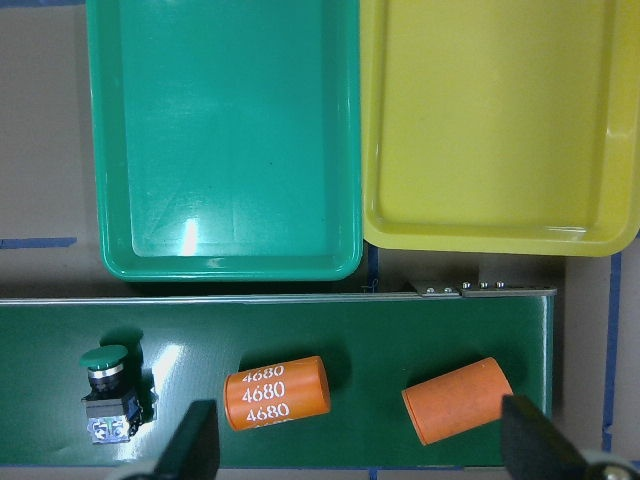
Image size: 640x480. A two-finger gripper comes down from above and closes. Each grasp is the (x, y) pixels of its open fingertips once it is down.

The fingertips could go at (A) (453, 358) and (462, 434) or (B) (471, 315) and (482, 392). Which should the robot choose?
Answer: A

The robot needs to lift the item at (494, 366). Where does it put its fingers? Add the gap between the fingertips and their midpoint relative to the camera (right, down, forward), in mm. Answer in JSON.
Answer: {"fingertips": [[442, 361], [470, 432]], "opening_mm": 68, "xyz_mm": [115, 134, 396]}

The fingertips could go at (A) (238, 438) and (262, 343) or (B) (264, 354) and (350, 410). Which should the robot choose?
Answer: A

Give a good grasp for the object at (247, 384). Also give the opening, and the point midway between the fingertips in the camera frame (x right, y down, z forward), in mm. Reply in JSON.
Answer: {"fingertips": [[270, 351], [286, 425]], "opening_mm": 68, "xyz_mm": [-38, 128, 402]}

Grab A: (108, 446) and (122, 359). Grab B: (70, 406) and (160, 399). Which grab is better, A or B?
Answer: B

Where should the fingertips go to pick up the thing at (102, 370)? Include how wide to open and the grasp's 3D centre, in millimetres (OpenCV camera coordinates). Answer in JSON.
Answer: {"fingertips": [[79, 397], [149, 396]], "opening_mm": 64, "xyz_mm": [-184, 139, 410]}

